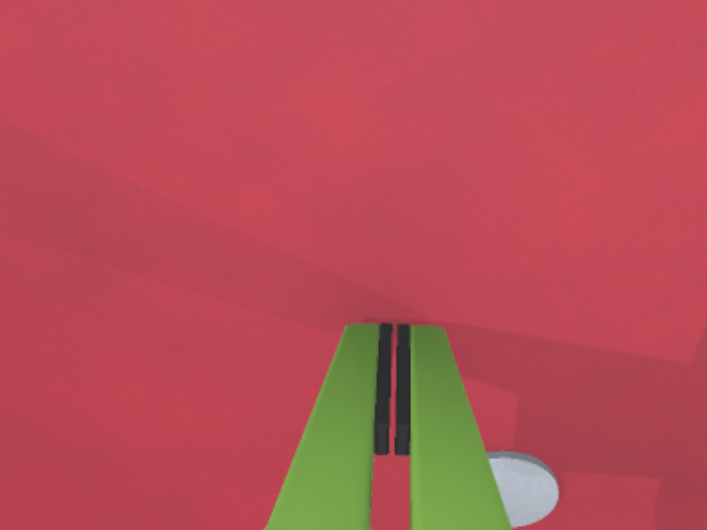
Does the extended centerline of the gripper come within 40 mm of pixel (x=52, y=457)? Return a boolean.
false
sideways offset the coin vs gripper
25 mm right
In gripper-forward terms, how far away is pixel (x=52, y=457) from the tips?
6 mm
